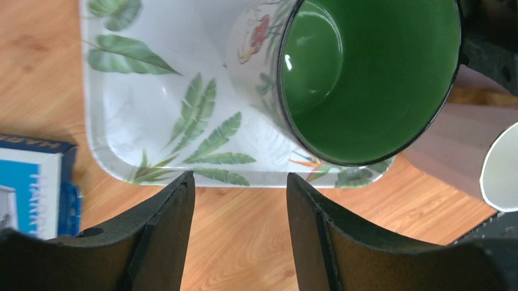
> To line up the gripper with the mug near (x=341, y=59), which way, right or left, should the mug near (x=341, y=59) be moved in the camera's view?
left
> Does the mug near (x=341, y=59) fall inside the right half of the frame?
yes
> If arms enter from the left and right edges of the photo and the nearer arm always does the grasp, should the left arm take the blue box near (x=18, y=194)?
yes
